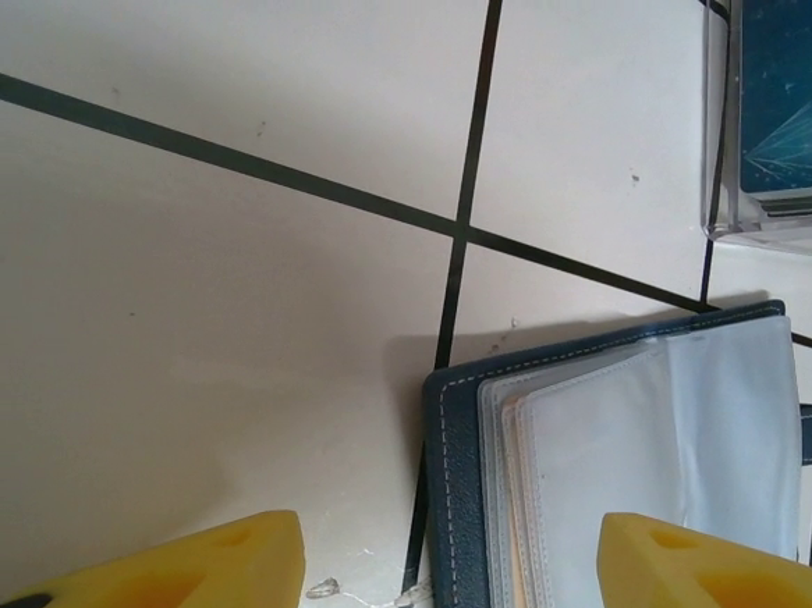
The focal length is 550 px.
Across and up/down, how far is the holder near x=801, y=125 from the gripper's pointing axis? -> It's 4.3 in right and 2.2 in up in the gripper's frame.
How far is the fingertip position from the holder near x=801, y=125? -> Distance is 6.6 in.
